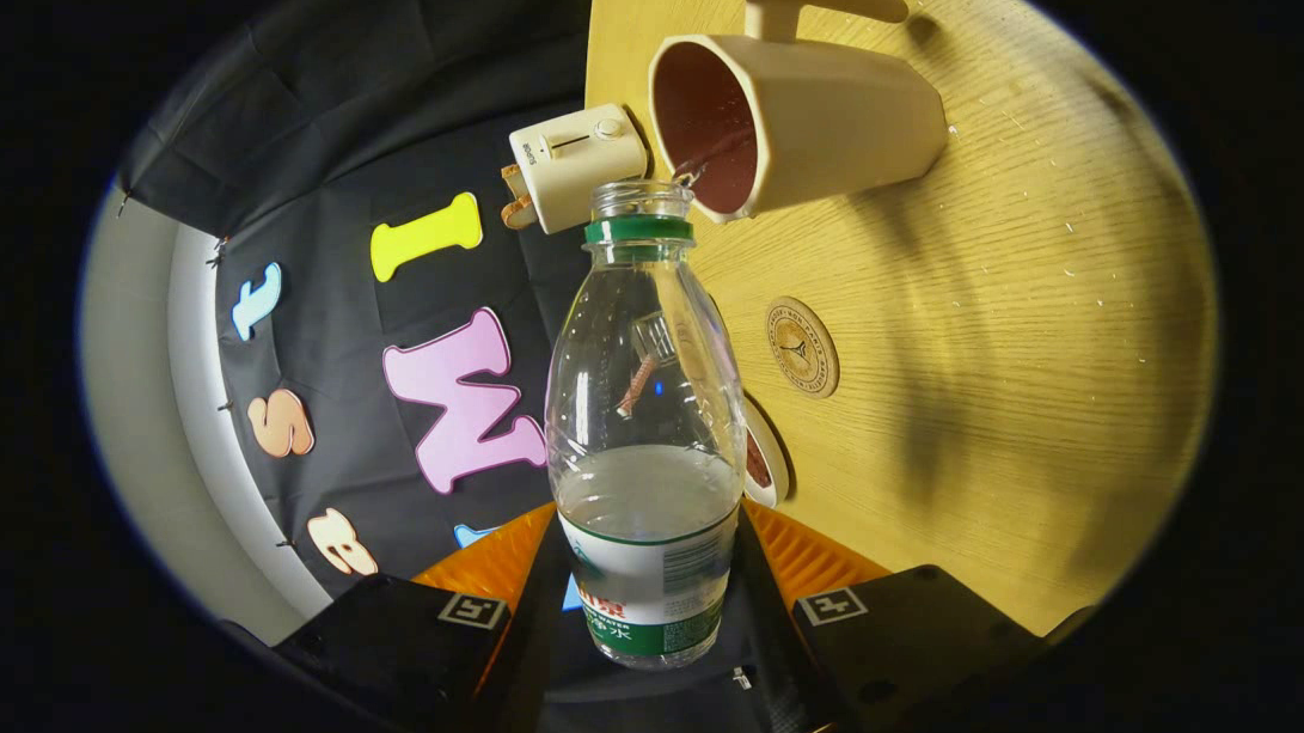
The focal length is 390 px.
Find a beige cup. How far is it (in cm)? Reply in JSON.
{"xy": [807, 116], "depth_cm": 9.1}
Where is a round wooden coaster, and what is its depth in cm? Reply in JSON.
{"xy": [802, 346], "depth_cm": 30.8}
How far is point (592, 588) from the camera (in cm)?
10.7
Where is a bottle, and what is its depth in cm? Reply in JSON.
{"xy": [642, 399], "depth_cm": 9.8}
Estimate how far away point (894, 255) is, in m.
0.18
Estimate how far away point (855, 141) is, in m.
0.10
